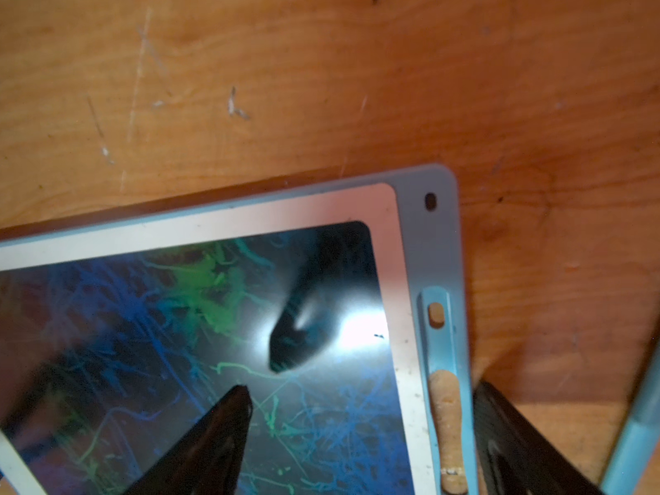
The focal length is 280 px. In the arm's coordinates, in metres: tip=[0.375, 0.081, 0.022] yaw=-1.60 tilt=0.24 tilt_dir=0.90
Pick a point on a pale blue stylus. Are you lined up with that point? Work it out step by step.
Pale blue stylus: pixel (632, 459)
Spot straight below the gripper: (366, 391)
Gap right in the image ≈ 0.086 m
Gap up in the image ≈ -0.011 m
Image right, in the arm's axes = (cos(yaw), sin(yaw)) = (cos(-1.60), sin(-1.60)) = (-0.029, -1.000)
Image up, in the arm's axes = (-sin(yaw), cos(yaw)) = (1.000, -0.029)
Move = gap right × image right + gap up × image up = 0.086 × (-0.029, -1.000) + (-0.011) × (1.000, -0.029) = (-0.013, -0.086) m
Goal = tip + move = (0.375, 0.081) + (-0.013, -0.086) = (0.362, -0.005) m
Distance to move = √((-0.013)² + (-0.086)²) = 0.087 m
Lined up (within 0.02 m)? 0.087 ≥ 0.02, so no
